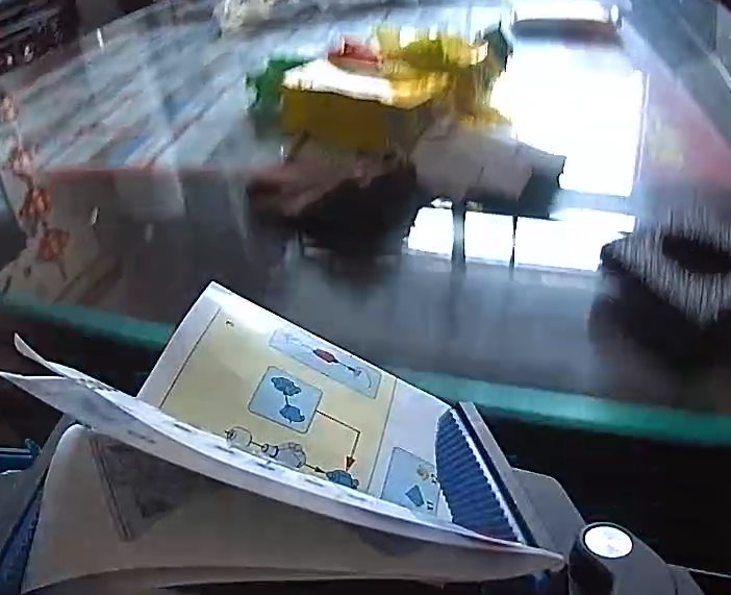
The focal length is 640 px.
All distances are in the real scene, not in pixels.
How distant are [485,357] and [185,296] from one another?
141mm

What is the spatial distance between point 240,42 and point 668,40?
19.51 inches

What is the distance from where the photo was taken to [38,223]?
0.368m

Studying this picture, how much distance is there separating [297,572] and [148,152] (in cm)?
41.8

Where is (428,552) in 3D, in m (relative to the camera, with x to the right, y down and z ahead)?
(0.009, 0.035, 0.082)

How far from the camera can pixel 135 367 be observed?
267mm

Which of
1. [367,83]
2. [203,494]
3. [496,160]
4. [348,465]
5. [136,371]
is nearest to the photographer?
[203,494]

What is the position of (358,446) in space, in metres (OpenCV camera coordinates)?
(-0.001, 0.030, 0.126)

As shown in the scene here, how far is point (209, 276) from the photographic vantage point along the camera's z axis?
0.997 ft

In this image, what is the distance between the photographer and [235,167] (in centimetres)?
40.5

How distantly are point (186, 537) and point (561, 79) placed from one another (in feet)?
1.688

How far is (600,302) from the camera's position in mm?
264

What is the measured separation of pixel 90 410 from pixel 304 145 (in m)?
0.361

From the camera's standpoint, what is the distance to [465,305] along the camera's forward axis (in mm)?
271

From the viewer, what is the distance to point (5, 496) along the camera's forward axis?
0.270 ft

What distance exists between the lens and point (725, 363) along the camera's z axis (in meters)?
0.226

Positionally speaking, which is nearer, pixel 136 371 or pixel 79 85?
pixel 136 371

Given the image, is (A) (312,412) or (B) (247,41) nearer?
(A) (312,412)

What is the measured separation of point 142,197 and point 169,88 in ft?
0.808

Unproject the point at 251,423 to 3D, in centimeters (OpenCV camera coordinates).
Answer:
(-2.2, 2.5, 12.5)

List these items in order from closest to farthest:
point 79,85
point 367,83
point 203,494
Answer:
point 203,494
point 367,83
point 79,85

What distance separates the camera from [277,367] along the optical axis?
0.134m

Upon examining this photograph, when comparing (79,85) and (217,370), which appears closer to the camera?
(217,370)
